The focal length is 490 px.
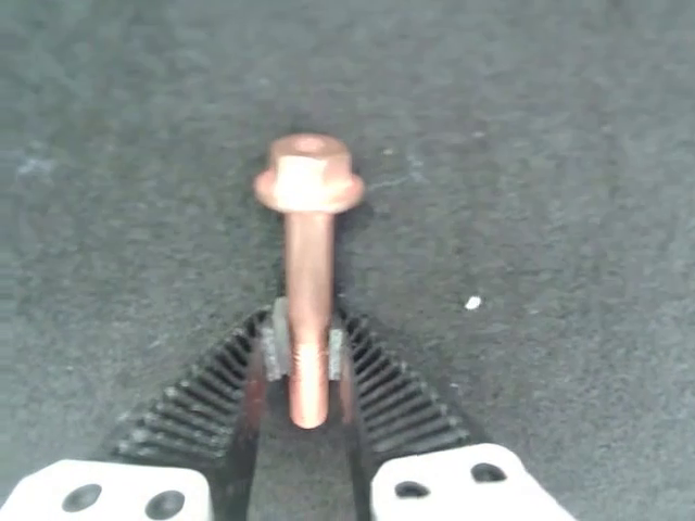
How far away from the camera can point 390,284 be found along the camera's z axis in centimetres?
13.0

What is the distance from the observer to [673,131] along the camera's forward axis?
0.348 feet

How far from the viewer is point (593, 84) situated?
0.10 metres

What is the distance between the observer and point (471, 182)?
4.49 inches

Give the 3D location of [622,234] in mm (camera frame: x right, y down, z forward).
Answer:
(68, -4, 119)

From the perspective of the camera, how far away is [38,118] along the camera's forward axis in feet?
0.36

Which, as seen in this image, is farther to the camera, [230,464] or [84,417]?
[84,417]

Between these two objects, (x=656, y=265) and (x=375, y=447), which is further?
(x=656, y=265)

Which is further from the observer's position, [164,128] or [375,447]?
[164,128]

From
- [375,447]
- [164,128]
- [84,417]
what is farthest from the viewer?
[84,417]

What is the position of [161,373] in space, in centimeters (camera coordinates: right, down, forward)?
(-5.3, 3.6, 14.8)

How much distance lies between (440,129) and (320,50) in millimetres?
30

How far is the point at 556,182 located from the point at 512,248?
0.02m

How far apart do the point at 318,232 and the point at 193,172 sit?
0.03 metres

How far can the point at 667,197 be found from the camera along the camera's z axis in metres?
0.11

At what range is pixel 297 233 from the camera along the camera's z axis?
0.10m

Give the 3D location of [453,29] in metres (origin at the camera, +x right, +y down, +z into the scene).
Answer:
(0.023, -0.044, 0.098)

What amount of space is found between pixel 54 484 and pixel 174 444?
0.056 ft

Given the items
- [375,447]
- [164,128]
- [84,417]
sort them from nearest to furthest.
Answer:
[375,447] → [164,128] → [84,417]

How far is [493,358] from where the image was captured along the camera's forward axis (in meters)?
0.14

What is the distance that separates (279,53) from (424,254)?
0.191ft

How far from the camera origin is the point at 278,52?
10.1 cm
